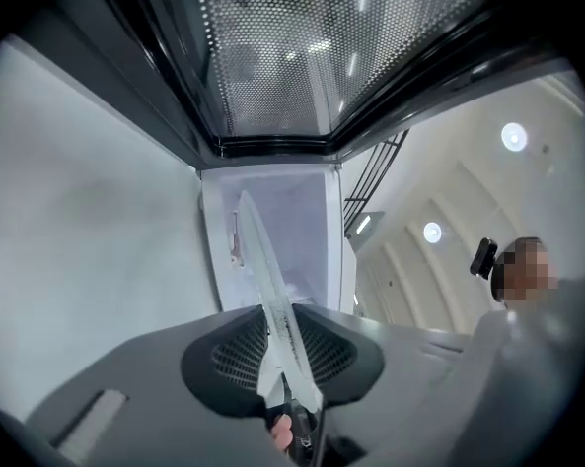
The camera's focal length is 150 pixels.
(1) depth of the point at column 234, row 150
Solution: roughly 17.4 centimetres
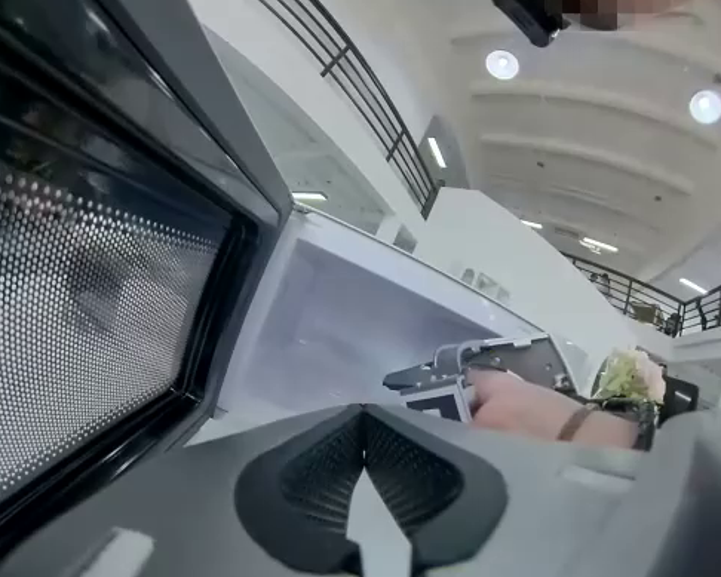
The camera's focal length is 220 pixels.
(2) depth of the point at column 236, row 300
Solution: roughly 17.3 centimetres
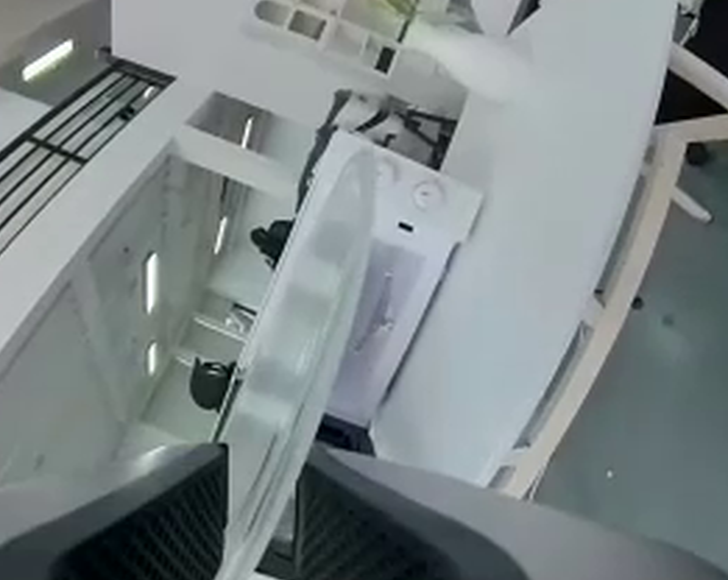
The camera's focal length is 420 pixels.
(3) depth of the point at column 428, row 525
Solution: roughly 7.7 centimetres
